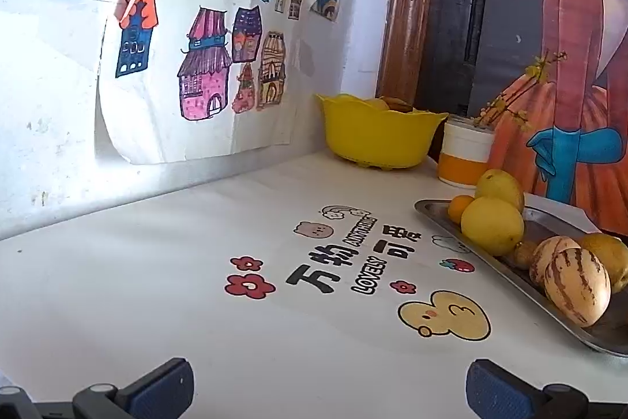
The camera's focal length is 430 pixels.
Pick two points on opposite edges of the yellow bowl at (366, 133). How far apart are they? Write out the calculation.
Real span ~ 16.8 cm
Opposite edges: (325, 124), (430, 142)
Span in pixels = sqrt((430 - 325)**2 + (142 - 124)**2) = 107 px
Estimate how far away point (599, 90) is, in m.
0.811
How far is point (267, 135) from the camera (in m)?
0.530
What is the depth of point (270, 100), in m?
0.506
